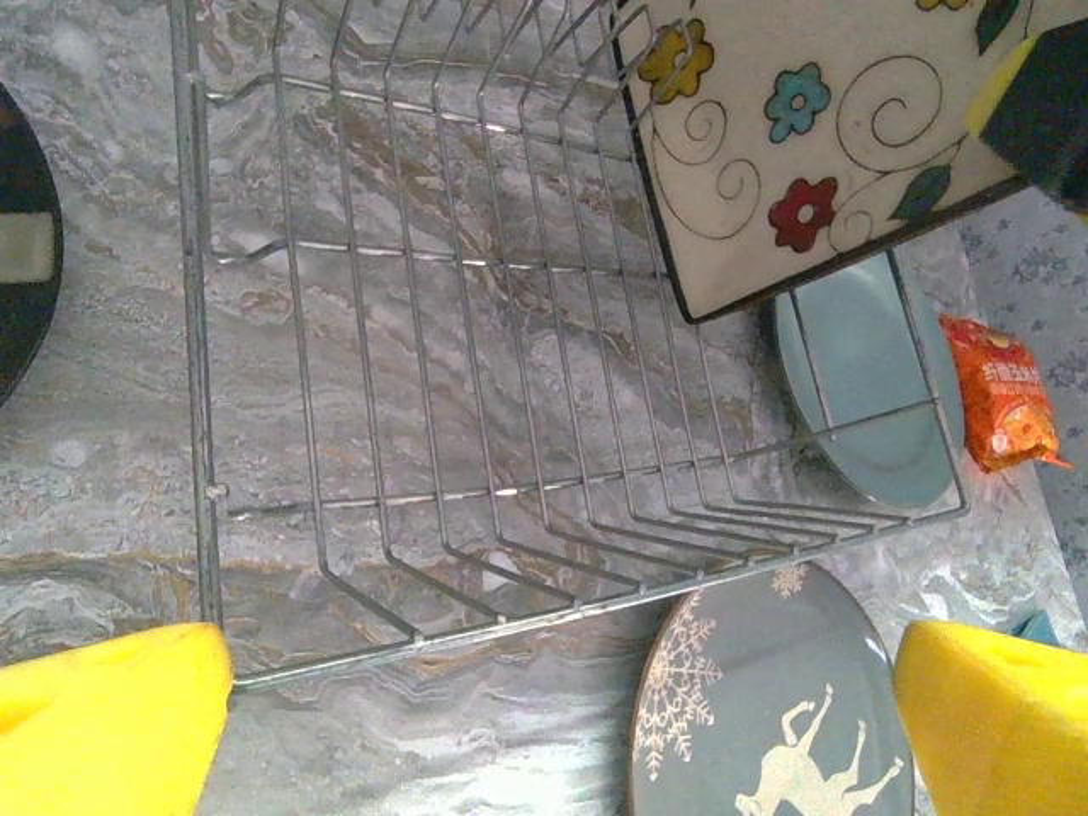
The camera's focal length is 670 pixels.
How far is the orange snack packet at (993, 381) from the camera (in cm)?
57.5
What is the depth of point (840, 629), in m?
0.407
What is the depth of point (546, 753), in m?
0.305
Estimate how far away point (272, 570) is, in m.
0.265
